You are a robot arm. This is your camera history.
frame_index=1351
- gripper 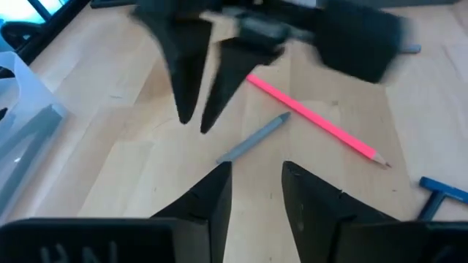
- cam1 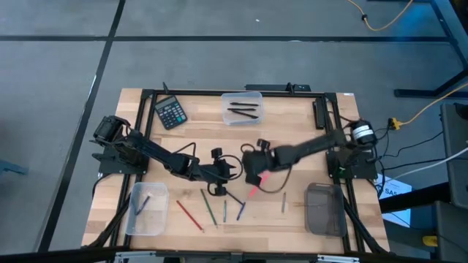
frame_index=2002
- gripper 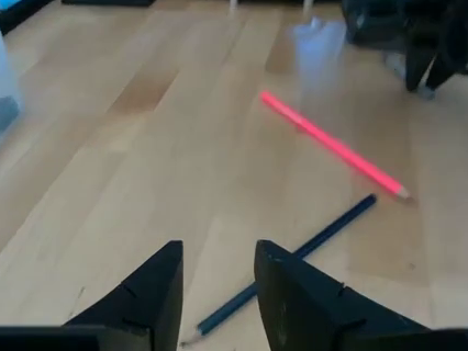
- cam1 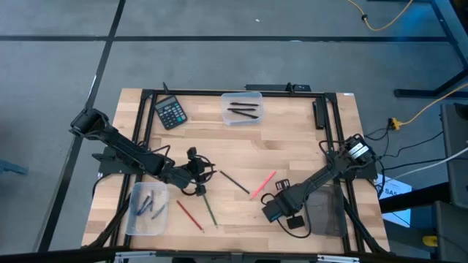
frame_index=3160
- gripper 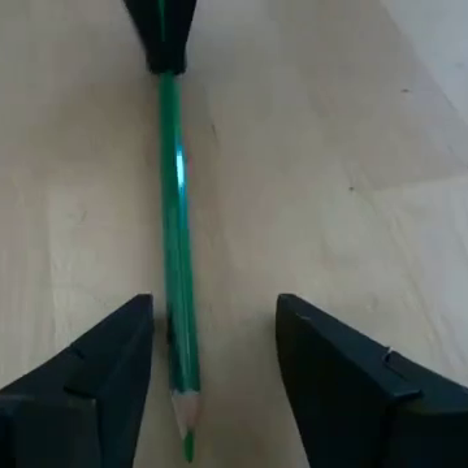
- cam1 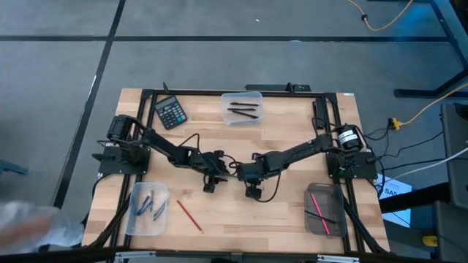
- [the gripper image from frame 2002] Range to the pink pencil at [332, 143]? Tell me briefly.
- About 30.3 centimetres from the camera.
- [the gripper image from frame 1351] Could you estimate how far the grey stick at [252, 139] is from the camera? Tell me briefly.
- About 23.0 centimetres.
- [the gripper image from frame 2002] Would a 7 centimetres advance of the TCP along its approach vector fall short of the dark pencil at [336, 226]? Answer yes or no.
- yes
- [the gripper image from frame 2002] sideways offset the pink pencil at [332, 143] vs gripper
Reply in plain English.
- 11.3 centimetres to the right to line up with the pink pencil at [332, 143].
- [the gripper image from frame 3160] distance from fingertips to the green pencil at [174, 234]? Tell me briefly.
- Around 2.4 centimetres, I'd say.
